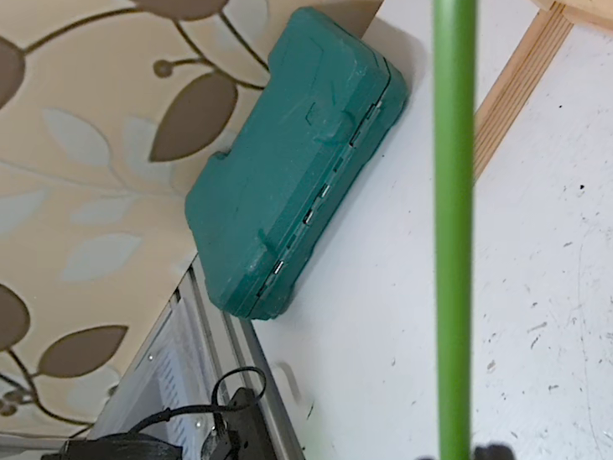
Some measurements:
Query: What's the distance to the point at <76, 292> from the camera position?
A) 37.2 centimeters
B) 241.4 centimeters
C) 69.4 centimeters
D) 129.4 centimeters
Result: C)
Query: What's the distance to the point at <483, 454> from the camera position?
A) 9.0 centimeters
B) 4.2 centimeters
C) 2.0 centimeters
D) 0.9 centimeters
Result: A)
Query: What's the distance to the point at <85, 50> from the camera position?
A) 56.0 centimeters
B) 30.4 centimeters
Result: A)
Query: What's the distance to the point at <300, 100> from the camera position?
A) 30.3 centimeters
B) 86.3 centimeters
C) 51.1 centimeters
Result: C)
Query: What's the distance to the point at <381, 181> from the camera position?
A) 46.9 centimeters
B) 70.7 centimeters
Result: A)
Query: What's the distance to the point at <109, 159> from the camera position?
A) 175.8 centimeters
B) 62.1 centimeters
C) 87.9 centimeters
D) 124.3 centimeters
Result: B)
